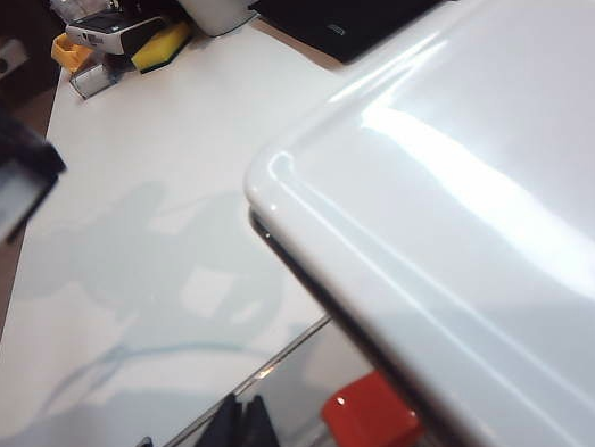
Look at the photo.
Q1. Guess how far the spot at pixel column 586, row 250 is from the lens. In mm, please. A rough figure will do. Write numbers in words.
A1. seventy-three millimetres

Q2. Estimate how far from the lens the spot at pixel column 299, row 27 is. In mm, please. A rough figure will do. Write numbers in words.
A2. six hundred thirty-nine millimetres

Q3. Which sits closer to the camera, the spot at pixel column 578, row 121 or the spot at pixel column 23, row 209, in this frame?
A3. the spot at pixel column 578, row 121

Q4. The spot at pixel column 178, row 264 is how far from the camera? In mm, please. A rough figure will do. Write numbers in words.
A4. four hundred nineteen millimetres

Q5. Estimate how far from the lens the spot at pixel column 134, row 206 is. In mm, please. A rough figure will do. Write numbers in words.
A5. five hundred thirty-three millimetres

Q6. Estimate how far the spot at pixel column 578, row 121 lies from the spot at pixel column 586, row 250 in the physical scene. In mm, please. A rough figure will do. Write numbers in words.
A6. thirty-one millimetres

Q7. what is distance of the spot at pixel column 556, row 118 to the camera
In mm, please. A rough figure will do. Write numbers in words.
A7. ninety-six millimetres

